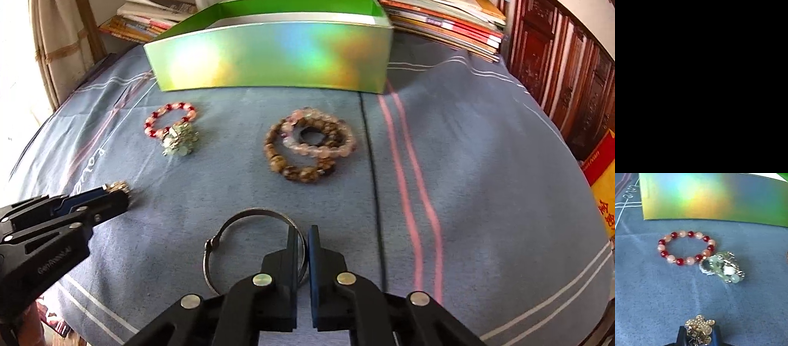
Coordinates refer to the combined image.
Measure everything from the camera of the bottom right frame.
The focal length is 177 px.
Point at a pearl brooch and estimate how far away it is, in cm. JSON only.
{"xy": [699, 332], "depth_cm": 12.0}
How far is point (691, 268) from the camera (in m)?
0.17
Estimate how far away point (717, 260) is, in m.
0.17
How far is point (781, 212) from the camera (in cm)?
21.6
